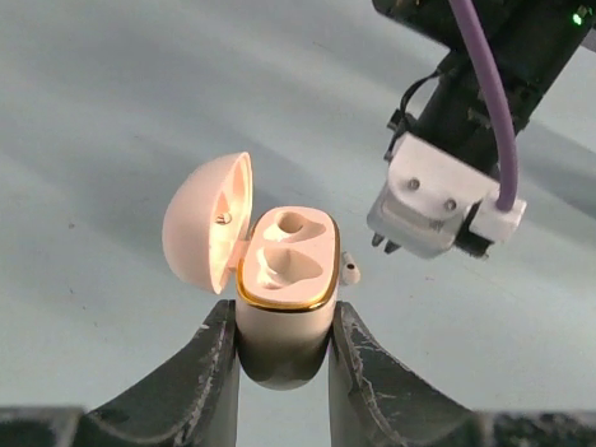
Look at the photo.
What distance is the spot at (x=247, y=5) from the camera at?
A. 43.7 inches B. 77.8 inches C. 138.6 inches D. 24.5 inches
D.
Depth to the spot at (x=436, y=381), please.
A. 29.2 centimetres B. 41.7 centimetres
B.
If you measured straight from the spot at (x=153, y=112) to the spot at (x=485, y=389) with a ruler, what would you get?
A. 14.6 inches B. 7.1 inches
A.
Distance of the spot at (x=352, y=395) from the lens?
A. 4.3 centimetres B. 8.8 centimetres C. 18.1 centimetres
B.
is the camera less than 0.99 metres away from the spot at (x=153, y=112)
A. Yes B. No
A.
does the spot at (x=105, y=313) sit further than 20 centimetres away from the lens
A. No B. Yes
B.
